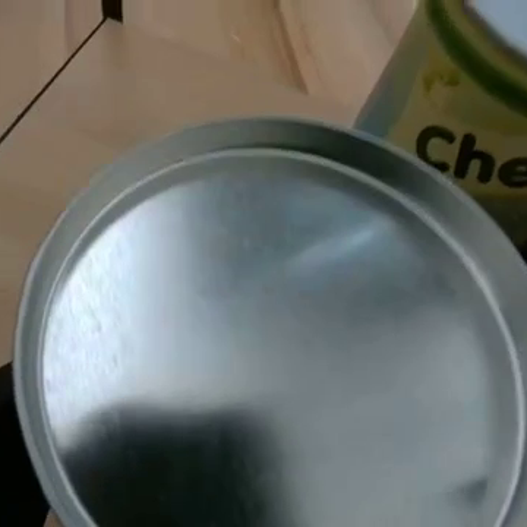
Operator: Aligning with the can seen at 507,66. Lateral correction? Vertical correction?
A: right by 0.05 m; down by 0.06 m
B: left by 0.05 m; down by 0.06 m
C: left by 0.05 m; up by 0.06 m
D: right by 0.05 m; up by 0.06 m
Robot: D: right by 0.05 m; up by 0.06 m
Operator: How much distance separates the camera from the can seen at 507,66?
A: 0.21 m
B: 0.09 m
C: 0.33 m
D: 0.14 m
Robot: B: 0.09 m
